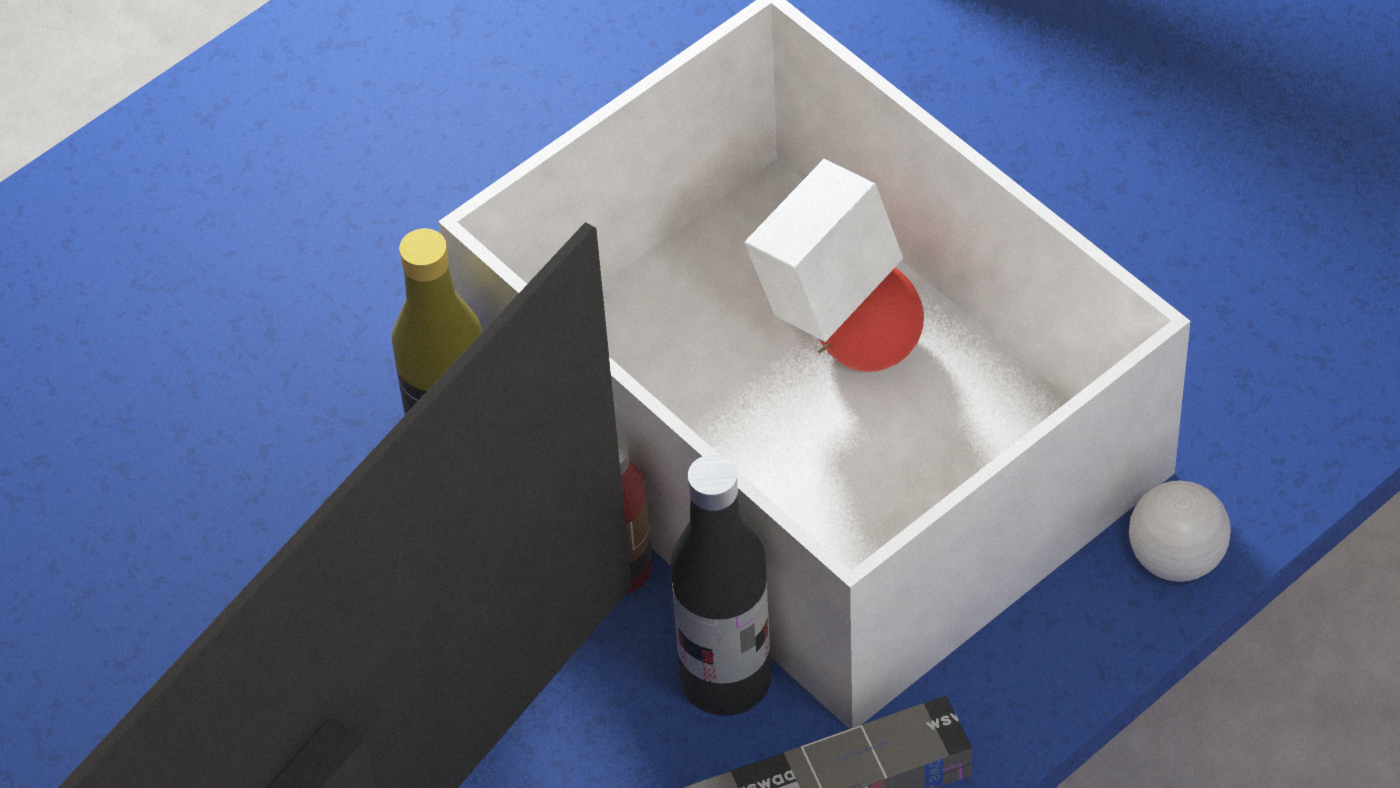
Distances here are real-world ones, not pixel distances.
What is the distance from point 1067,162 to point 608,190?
353mm

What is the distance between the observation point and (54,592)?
8.409ft

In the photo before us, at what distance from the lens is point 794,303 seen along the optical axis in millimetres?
2551

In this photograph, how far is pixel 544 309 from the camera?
7.064ft

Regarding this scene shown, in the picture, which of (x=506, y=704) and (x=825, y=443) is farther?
(x=825, y=443)

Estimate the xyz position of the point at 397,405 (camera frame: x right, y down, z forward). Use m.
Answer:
(-0.211, 0.008, 2.645)

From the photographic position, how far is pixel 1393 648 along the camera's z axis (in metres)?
3.227

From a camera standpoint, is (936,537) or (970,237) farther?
(970,237)

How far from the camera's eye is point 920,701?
248.4cm

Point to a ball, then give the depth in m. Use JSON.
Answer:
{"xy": [1179, 531], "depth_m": 2.482}

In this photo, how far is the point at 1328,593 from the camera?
3.262 meters

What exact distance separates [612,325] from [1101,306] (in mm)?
367

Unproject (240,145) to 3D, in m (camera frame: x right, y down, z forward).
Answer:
(-0.338, -0.183, 2.792)

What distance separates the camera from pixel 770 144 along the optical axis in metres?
2.742

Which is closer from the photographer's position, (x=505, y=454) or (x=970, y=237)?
(x=505, y=454)

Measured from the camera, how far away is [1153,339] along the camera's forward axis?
2440 millimetres

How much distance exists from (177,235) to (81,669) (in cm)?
37.1

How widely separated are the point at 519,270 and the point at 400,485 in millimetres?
527
